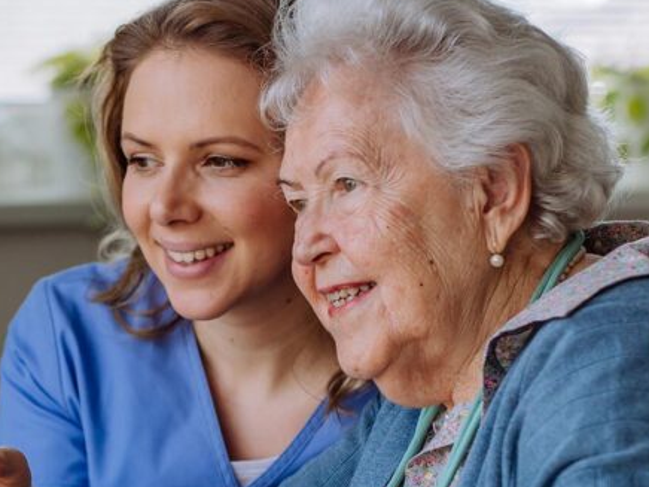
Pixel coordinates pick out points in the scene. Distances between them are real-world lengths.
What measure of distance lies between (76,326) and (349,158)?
0.48m

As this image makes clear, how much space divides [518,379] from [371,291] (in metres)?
0.18

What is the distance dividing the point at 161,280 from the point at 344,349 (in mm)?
338

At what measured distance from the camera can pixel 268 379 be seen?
5.29ft

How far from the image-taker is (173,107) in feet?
4.96

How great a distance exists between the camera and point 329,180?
1270 mm

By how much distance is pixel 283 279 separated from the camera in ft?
5.16

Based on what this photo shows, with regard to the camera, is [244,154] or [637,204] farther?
[637,204]

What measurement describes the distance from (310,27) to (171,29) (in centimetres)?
25

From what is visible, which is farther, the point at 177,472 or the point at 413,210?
the point at 177,472

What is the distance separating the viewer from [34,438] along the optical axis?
5.34 feet

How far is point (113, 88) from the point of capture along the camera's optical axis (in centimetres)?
160

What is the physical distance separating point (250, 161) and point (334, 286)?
262 millimetres

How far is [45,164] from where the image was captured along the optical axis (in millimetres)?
2883

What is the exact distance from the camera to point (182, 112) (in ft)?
4.94

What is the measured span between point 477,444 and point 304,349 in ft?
1.58

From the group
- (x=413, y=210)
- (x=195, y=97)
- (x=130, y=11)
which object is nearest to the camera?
(x=413, y=210)

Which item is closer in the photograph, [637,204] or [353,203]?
[353,203]

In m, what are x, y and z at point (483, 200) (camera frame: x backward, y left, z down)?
(-1.24, -0.11, -0.03)

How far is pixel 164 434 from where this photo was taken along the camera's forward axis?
1595mm

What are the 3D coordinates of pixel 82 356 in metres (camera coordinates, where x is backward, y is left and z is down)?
(-1.63, 0.22, 0.10)

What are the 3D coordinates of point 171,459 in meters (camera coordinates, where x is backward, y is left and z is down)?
(-1.59, 0.14, 0.19)

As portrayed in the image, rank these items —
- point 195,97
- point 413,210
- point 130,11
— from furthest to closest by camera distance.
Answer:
point 130,11 → point 195,97 → point 413,210
